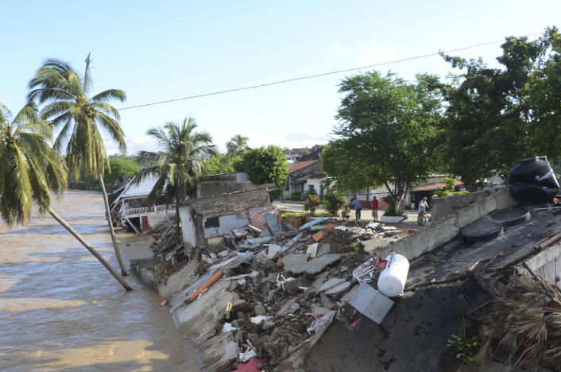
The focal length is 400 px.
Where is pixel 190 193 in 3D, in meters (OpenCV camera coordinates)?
(-5.70, 0.49, 24.73)

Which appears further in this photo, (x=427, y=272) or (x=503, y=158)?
(x=503, y=158)

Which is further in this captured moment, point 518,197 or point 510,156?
point 510,156

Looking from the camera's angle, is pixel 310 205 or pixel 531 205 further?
pixel 310 205

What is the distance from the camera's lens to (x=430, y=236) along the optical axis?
24.8 feet

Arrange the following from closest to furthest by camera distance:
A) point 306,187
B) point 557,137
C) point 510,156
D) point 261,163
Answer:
point 557,137 → point 510,156 → point 261,163 → point 306,187

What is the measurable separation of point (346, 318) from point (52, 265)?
2021 centimetres

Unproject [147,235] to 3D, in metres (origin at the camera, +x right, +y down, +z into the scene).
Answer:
(-10.84, 4.05, 31.63)

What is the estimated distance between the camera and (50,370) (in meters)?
8.80

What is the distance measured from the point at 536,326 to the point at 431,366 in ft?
4.34

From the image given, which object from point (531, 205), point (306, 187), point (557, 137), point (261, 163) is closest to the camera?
point (531, 205)

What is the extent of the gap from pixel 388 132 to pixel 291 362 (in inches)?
619

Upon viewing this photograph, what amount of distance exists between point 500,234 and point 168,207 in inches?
1158

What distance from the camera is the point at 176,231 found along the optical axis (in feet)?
69.7

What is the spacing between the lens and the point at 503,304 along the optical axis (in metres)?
4.77

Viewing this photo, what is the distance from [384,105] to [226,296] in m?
14.4

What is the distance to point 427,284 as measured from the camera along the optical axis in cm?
560

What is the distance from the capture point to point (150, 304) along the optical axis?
14323mm

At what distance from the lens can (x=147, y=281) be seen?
1729cm

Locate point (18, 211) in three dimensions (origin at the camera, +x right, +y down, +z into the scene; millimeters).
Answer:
(-8750, 866, 12746)

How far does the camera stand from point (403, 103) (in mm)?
21327

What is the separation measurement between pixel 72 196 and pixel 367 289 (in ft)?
261

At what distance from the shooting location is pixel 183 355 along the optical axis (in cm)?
943
